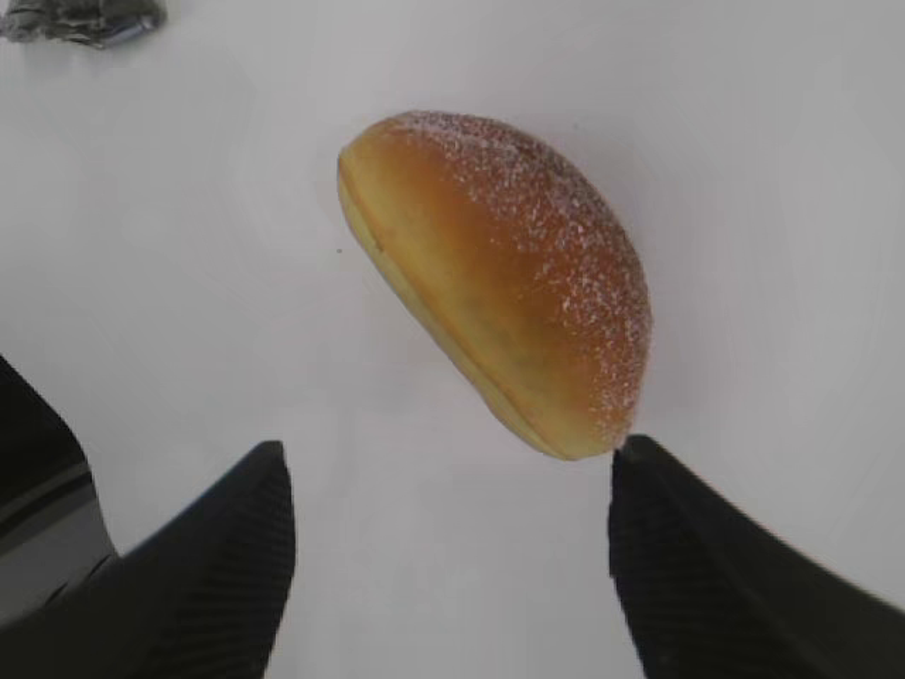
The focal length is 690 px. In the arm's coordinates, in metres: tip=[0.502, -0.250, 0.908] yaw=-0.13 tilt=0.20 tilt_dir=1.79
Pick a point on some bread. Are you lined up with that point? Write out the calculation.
Bread: at (509, 270)
Where the gripper would land: (461, 351)
Error right in the image: about 0.012 m
Error up in the image: about 0.023 m
Image right, in the arm's axes = (cos(yaw), sin(yaw)) = (cos(-0.13), sin(-0.13)) = (0.992, -0.130)
Image up, in the arm's axes = (-sin(yaw), cos(yaw)) = (0.130, 0.992)
Move = error right * image right + error up * image up = 0.012 * (0.992, -0.130) + 0.023 * (0.130, 0.992) = (0.015, 0.021) m
Target = tip + move = (0.502, -0.250) + (0.015, 0.021) = (0.517, -0.229) m
Length of the move = sqrt(0.015^2 + 0.021^2) = 0.026 m
Lined up (within 0.02 m)? 0.026 >= 0.02, so no
